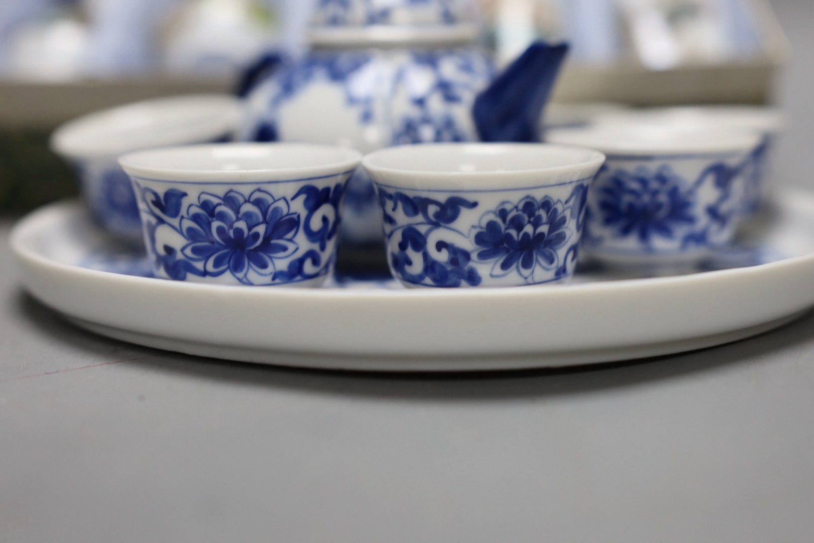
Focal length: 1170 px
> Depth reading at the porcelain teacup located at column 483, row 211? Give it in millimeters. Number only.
302
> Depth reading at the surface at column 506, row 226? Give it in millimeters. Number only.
304
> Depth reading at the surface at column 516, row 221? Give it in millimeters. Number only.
304
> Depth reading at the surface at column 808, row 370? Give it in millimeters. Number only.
305
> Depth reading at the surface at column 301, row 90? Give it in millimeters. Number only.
367
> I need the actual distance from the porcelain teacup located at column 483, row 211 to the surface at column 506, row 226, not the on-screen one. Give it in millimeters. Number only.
7
